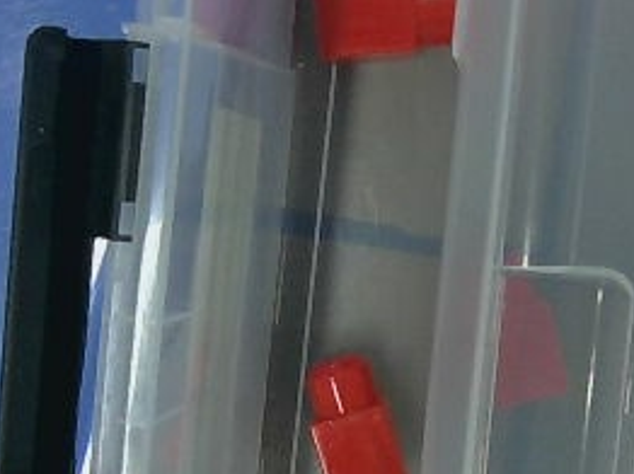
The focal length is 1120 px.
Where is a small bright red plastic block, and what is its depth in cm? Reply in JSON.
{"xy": [359, 453], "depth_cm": 43.1}
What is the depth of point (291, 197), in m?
0.457
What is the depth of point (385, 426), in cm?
43.1
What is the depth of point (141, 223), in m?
0.297
